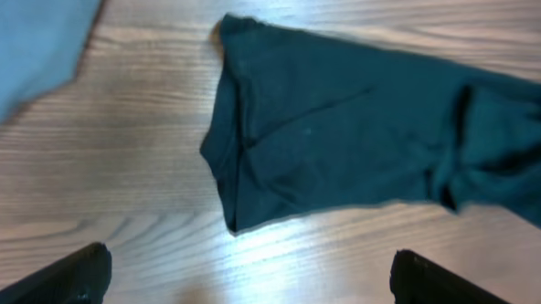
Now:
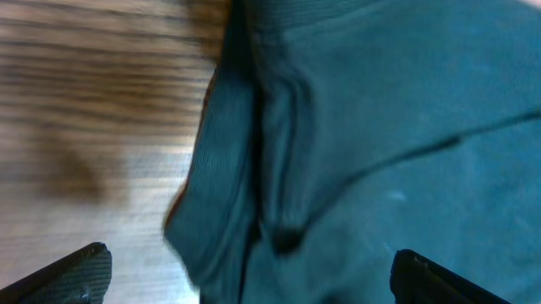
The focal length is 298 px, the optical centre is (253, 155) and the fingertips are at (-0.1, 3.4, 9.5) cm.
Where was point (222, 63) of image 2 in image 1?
[223, 72]
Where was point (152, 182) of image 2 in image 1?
[195, 126]
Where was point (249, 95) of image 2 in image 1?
[235, 85]
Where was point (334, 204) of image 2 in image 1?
[273, 132]
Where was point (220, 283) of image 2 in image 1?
[226, 172]
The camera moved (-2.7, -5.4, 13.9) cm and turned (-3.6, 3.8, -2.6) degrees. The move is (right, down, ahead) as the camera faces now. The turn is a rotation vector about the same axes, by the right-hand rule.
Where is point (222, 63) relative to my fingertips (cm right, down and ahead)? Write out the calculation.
Same point in image 1: (223, 72)
Lens distortion: small
Without the rotation = (223, 72) rotated by (3.6, -3.8, 2.6) degrees = (206, 49)
Parallax in x = 206 - 222 = -16 px
Pixels from centre = 206 - 253 = -47 px
Depth = (focal length × move right - pixels from centre × move ahead) / parallax = (298 × (-2.7) - (-47) × 13.9) / (-16) = (-804.6 - (-653.3)) / (-16) = -151.3 / (-16) = 9.5 cm
Right of the camera = (x - centre x) × depth / focal length = (222 - 253) × 9.5 / 298 = -1.0 cm
Down from the camera = (y - centre y) × depth / focal length = (63 - 155) × 9.5 / 298 = -2.9 cm
From the fingertips = (right, down, depth) - fingertips = (-1.0, -2.9, 9.5) - (-0.1, 3.4, 9.5) = (-0.9, -6.3, 0.0) cm
Between the fingers? no
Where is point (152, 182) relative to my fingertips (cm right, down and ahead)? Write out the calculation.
Same point in image 1: (195, 126)
Lens distortion: small
Without the rotation = (195, 126) rotated by (3.6, -3.8, 2.6) degrees = (175, 103)
Parallax in y = 103 - 182 = -79 px
Pixels from centre = 103 - 155 = -52 px
Depth = (focal length × move down - pixels from centre × move ahead) / parallax = (298 × (-5.4) - (-52) × 13.9) / (-79) = (-1609.2 - (-722.8)) / (-79) = -886.4 / (-79) = 11.2 cm
Right of the camera = (x - centre x) × depth / focal length = (152 - 253) × 11.2 / 298 = -3.8 cm
Down from the camera = (y - centre y) × depth / focal length = (182 - 155) × 11.2 / 298 = 1.0 cm
From the fingertips = (right, down, depth) - fingertips = (-3.8, 1.0, 11.2) - (-0.1, 3.4, 9.5) = (-3.7, -2.4, 1.7) cm
Between the fingers? no
